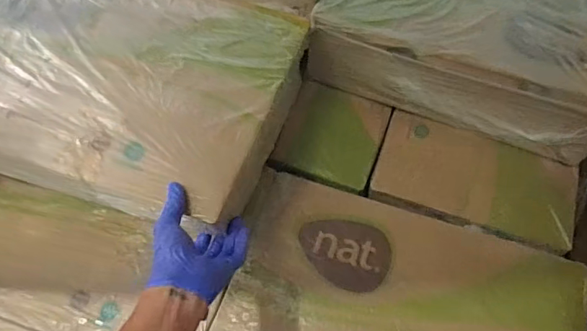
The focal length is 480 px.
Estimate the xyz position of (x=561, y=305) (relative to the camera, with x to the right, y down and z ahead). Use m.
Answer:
(0.370, 0.193, 0.614)

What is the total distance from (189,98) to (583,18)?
596 mm

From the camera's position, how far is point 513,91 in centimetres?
65.7

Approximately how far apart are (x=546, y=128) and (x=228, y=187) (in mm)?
458

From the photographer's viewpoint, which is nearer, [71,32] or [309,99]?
[71,32]

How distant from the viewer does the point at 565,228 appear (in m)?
0.67

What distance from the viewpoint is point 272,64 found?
645 millimetres

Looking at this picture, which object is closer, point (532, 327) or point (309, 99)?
point (532, 327)

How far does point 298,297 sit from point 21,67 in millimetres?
462

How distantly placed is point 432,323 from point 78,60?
585mm

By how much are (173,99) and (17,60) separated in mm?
207

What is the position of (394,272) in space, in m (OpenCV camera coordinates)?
(0.145, 0.152, 0.659)

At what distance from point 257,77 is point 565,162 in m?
0.48

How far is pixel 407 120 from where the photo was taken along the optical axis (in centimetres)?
76.3

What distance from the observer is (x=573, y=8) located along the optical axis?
709 mm

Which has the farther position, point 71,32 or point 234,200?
point 71,32

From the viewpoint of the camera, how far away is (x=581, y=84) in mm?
619

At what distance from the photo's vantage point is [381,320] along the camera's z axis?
644 millimetres

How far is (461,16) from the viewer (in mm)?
710

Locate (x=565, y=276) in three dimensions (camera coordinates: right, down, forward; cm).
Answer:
(38.0, 15.6, 62.3)

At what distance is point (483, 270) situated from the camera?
65.0 centimetres
